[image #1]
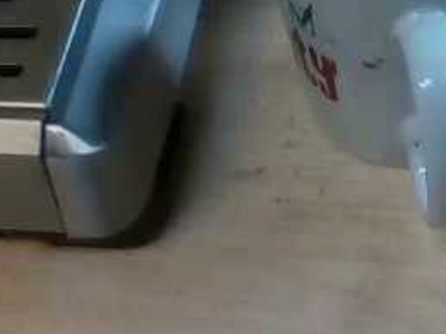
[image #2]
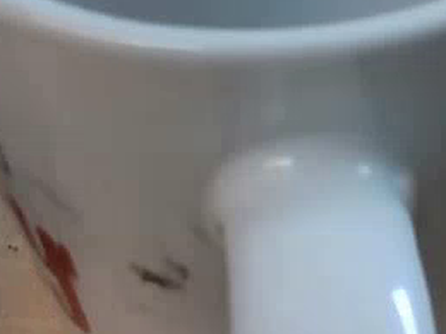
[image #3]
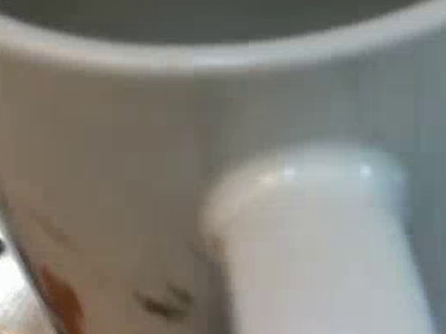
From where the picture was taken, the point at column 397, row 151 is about 10.4 cm away.
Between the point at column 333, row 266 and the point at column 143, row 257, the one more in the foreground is the point at column 333, row 266.
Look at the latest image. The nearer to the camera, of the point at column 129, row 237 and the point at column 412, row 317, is the point at column 412, row 317.
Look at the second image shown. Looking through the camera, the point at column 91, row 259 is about 12.1 cm away.
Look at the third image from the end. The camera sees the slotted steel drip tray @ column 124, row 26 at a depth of 36.2 cm.
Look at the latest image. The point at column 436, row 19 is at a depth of 9.6 cm.
